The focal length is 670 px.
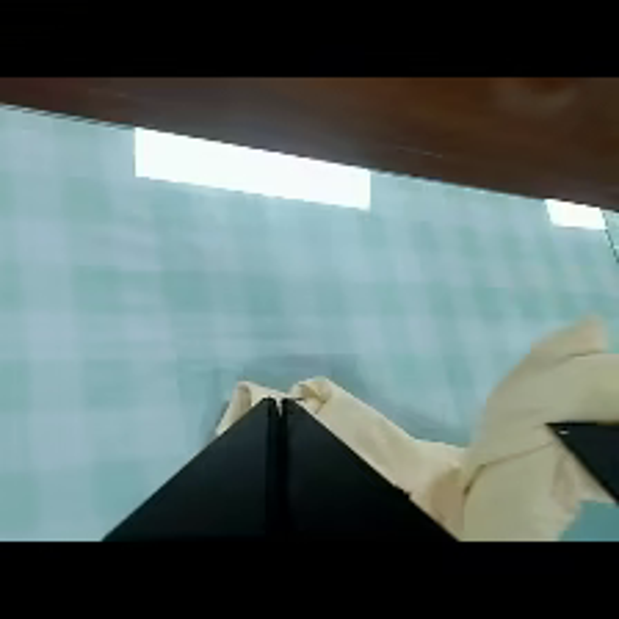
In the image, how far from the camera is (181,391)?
53.9 cm

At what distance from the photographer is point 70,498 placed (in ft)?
1.53

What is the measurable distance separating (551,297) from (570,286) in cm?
5.4

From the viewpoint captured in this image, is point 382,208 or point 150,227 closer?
point 150,227

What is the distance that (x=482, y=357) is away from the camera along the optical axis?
2.446 feet

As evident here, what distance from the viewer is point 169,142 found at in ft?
2.02

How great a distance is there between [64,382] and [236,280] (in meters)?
0.18

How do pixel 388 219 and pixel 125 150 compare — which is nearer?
pixel 125 150

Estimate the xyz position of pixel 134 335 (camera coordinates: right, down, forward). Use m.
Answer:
(-0.124, 0.013, 0.533)

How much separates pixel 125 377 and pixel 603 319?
0.68m

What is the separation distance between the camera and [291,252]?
0.65 metres

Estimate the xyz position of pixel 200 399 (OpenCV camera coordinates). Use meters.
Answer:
(-0.072, 0.065, 0.546)

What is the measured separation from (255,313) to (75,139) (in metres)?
0.21

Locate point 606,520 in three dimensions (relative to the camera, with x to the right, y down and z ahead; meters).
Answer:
(0.362, 0.229, 0.756)

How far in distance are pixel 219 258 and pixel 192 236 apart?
0.104 ft

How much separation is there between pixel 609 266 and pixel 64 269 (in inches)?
30.55

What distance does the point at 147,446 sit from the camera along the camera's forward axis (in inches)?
20.05

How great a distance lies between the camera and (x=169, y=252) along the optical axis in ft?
1.89

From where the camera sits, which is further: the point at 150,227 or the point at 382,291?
the point at 382,291

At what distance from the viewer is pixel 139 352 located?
0.53 m

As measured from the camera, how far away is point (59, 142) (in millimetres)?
555
